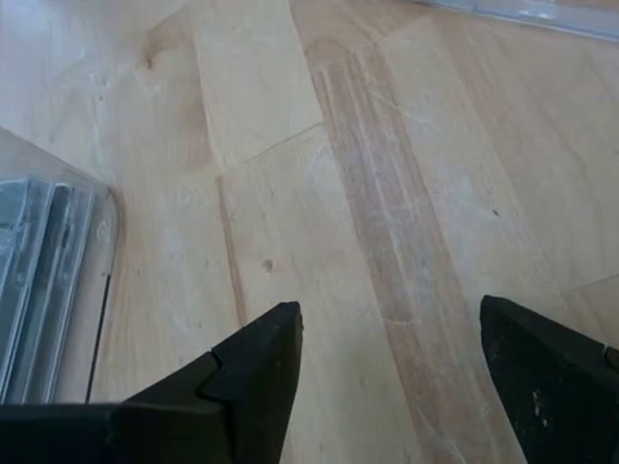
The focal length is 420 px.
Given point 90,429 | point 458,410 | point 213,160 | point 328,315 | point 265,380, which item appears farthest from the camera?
point 213,160

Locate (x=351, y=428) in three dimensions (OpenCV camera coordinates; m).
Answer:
(0.011, 0.052, 0.109)

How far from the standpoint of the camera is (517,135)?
106mm

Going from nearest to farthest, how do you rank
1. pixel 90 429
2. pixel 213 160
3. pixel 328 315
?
1. pixel 90 429
2. pixel 328 315
3. pixel 213 160

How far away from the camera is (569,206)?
0.096 meters

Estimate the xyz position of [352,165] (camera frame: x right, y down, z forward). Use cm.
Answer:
(1.4, -2.0, 12.8)

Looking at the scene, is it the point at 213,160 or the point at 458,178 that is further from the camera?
the point at 213,160

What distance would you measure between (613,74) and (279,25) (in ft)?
0.367

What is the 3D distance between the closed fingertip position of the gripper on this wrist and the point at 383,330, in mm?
7

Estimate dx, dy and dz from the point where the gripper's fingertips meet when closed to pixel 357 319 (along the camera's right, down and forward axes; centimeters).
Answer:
(-0.7, 0.4, 0.7)

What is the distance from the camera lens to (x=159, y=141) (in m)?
0.173

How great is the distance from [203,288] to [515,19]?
12.7 centimetres

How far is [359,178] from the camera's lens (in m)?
0.126

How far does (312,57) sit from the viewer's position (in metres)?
0.146

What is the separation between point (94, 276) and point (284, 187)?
0.087 meters

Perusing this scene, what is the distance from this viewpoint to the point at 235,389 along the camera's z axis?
6.4 centimetres

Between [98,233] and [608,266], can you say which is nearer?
[608,266]

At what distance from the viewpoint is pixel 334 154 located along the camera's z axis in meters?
0.132

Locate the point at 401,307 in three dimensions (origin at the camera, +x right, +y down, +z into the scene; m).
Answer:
(0.025, 0.020, 0.110)

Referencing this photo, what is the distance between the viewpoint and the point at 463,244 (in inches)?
4.18

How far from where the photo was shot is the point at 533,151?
10.3cm

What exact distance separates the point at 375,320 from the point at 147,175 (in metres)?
0.110

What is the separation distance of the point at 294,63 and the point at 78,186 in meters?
0.101

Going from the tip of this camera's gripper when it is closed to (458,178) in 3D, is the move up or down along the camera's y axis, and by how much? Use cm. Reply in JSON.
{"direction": "up", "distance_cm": 3.5}

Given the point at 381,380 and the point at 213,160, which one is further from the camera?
the point at 213,160

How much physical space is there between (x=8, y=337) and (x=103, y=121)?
94 millimetres

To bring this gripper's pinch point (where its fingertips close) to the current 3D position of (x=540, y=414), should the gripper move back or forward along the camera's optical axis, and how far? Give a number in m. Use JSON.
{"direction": "back", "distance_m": 0.033}
